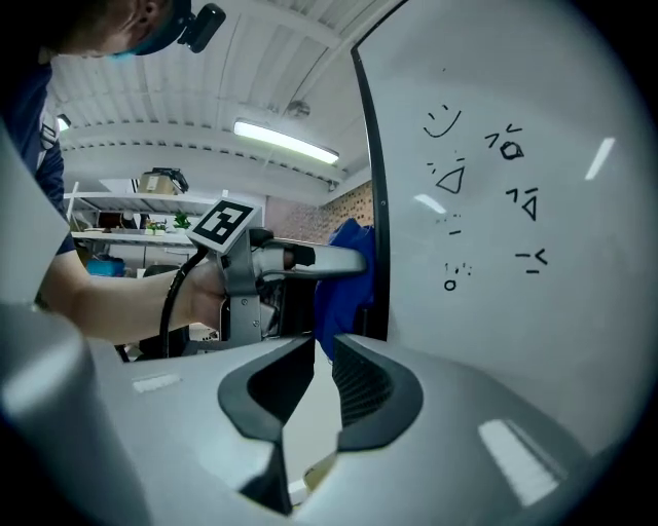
[INFO] the cloth at column 345, row 277 to pixel column 329, row 122 dist: 7 feet
[INFO] farther from viewpoint pixel column 329, row 122 vs the cloth at column 345, row 277: pixel column 329, row 122
[INFO] distance between pixel column 267, row 181 and pixel column 314, row 127: 4 feet
[INFO] more distant: pixel column 319, row 145 or pixel column 267, row 181: pixel column 267, row 181
